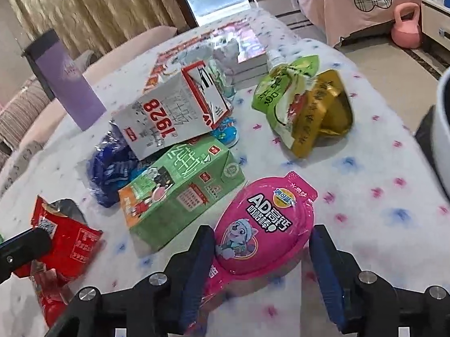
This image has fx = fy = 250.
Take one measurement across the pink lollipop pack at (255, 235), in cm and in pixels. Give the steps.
True size ≈ 4.2 cm
Endpoints: (238, 193), (272, 274)
Size in the image = √((272 - 238)² + (274 - 193)²) = 88 px
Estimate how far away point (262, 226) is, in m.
0.107
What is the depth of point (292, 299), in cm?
11.4
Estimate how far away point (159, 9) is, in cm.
167.4
